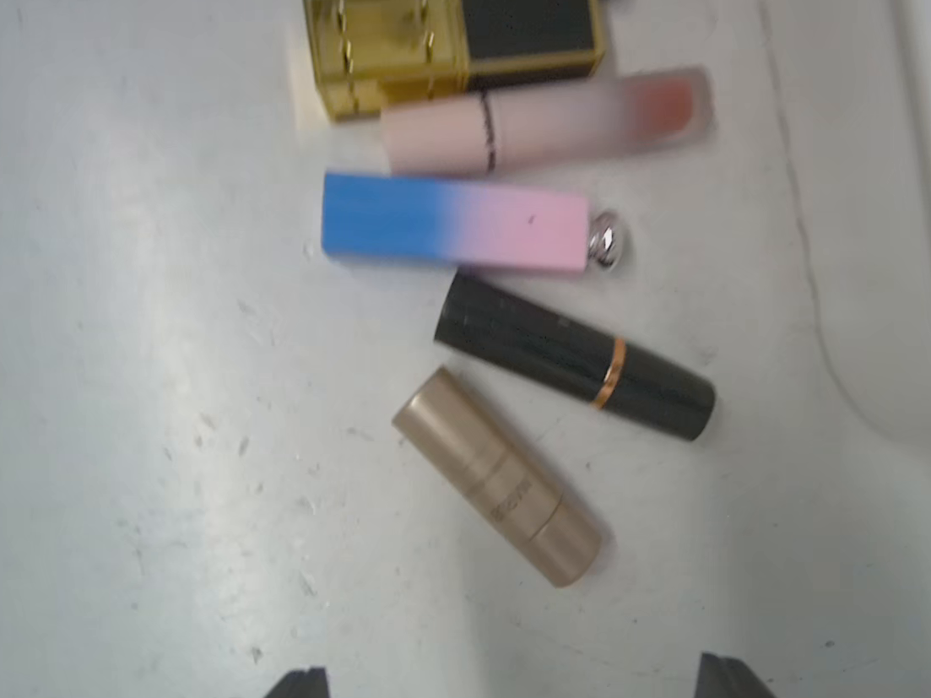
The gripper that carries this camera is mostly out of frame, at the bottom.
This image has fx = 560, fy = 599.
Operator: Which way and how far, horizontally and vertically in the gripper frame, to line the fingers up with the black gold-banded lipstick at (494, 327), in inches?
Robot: 0.1 inches to the right and 1.0 inches up
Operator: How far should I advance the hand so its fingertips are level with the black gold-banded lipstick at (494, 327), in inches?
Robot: ~3.2 inches
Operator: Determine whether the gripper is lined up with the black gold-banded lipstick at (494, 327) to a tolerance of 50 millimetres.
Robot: Yes
